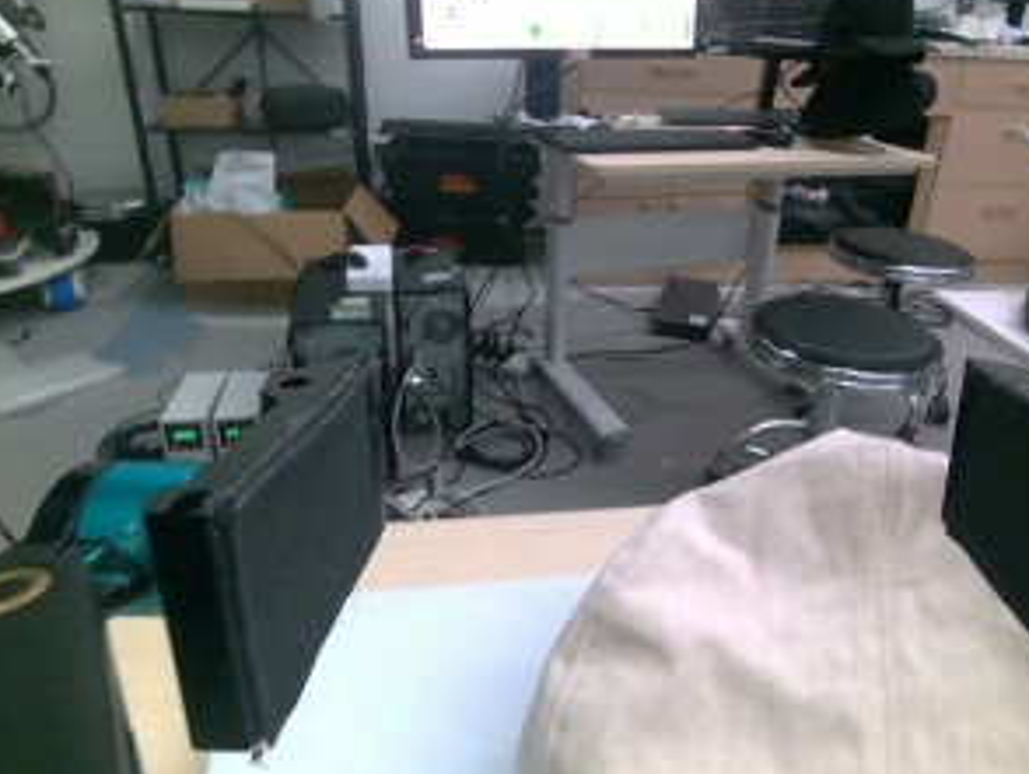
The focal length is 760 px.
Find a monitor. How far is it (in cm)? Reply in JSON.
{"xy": [502, 1], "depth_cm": 146.3}
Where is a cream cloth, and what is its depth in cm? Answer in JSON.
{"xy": [796, 649], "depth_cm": 24.5}
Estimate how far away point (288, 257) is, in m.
2.228
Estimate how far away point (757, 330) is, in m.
1.265
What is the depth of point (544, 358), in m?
1.931
